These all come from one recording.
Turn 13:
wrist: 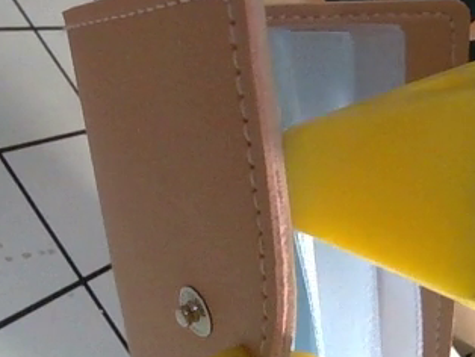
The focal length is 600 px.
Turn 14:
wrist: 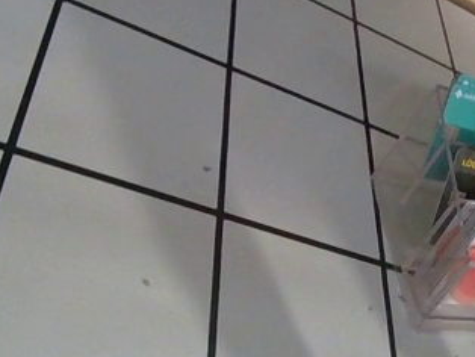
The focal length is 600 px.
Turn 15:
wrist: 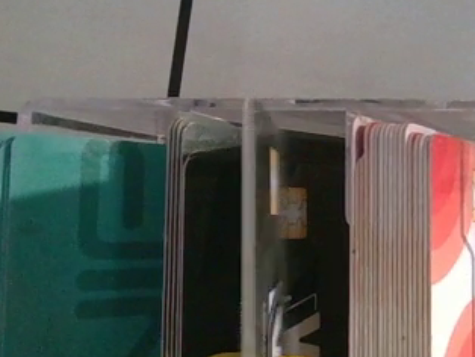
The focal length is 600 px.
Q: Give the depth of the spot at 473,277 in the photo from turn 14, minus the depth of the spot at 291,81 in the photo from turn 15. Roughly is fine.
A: 0.14 m
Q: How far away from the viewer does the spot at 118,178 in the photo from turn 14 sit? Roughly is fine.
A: around 0.27 m
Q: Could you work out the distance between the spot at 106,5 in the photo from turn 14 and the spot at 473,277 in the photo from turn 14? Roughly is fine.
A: around 0.24 m
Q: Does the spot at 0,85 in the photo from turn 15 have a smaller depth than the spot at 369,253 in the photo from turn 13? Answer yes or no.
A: no
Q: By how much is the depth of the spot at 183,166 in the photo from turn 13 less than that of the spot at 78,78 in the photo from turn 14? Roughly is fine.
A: 0.20 m
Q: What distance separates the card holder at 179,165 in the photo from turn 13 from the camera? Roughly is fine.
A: around 0.09 m
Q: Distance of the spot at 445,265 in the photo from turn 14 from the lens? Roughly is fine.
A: around 0.31 m
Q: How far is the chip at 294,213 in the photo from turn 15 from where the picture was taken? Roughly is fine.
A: around 0.11 m
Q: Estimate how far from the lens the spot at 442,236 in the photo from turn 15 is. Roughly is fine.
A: around 0.11 m
